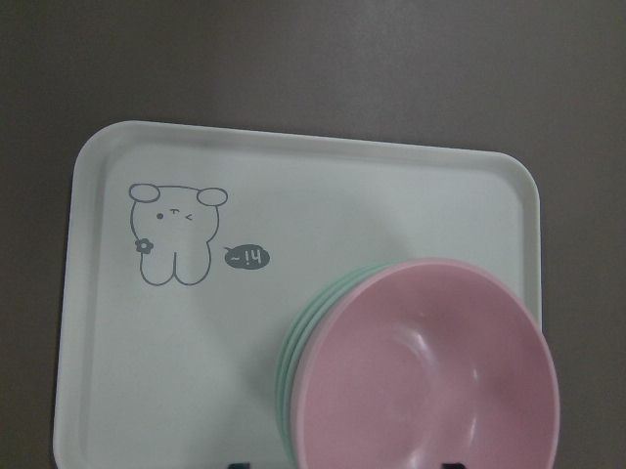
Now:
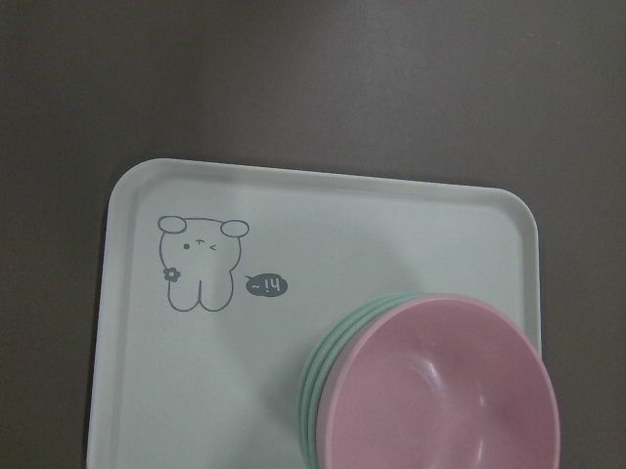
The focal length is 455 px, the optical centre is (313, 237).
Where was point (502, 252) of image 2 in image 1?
[501, 220]
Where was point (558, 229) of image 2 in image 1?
[561, 195]
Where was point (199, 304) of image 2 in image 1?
[174, 277]
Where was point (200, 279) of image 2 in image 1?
[174, 251]
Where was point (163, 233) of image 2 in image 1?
[135, 201]
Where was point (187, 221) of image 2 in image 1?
[160, 189]
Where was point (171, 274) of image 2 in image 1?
[144, 245]
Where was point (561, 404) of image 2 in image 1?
[564, 381]
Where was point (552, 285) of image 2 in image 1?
[554, 256]
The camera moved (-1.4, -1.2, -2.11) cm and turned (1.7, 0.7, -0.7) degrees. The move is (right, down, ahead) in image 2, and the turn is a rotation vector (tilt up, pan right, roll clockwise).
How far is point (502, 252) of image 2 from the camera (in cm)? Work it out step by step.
In image 1: (501, 220)
Lens distortion: small
With the camera's turn undone = (501, 220) rotated by (-1.7, -0.7, 0.7) degrees = (495, 236)
Shift in y = 236 − 252 = -16 px
Pixels from centre = 236 − 237 = -1 px
Depth = (focal length × move down − pixels from centre × move ahead) / shift = (455 × (-1.2) − (-1) × (-2.11)) / (-16) = (-546 − 2.11) / (-16) = -548.11 / (-16) = 34.3 cm
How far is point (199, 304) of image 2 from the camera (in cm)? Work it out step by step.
In image 1: (174, 277)
Lens distortion: small
With the camera's turn undone = (174, 277) rotated by (-1.7, -0.7, 0.7) degrees = (167, 289)
Shift in x = 167 − 199 = -32 px
Pixels from centre = 167 − 313 = -146 px
Depth = (focal length × move right − pixels from centre × move ahead) / shift = (455 × (-1.4) − (-146) × (-2.11)) / (-32) = (-637 − 308.06) / (-32) = -945.06 / (-32) = 29.5 cm
